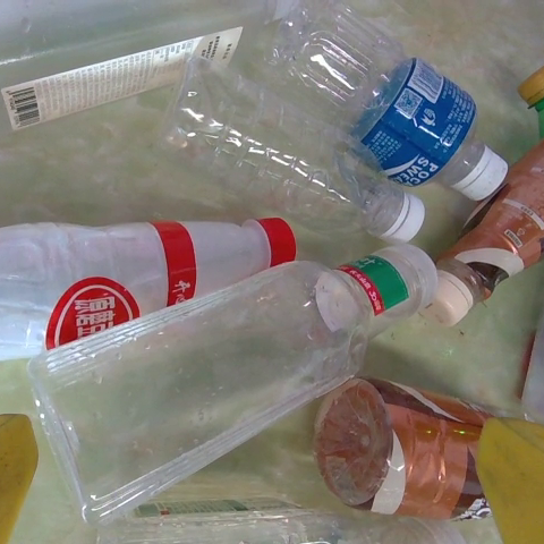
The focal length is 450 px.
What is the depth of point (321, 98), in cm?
25.0
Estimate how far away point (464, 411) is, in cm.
20.9
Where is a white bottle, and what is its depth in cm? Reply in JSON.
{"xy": [143, 401], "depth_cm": 14.6}
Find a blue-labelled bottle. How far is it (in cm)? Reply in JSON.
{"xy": [347, 73], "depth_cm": 24.4}
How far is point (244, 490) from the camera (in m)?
0.218
